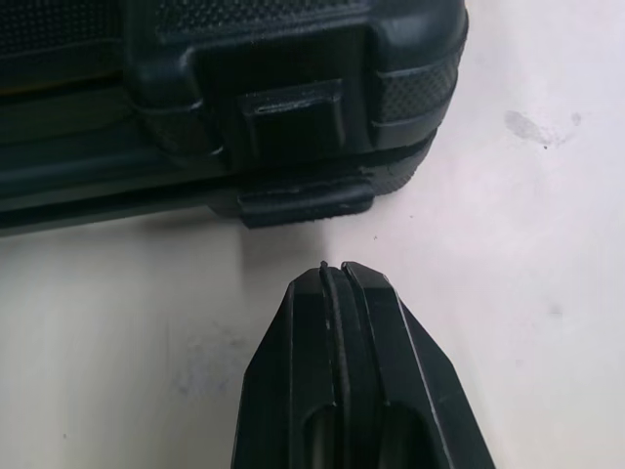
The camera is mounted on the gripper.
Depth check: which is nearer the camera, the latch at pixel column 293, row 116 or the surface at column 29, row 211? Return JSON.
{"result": "latch at pixel column 293, row 116"}
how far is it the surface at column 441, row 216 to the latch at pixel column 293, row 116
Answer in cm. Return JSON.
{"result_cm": 6.9}
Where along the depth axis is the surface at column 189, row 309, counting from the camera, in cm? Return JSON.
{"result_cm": 12.1}
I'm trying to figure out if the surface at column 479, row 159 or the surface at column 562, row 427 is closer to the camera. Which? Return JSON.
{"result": "surface at column 562, row 427"}
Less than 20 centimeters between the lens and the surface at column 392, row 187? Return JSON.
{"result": true}
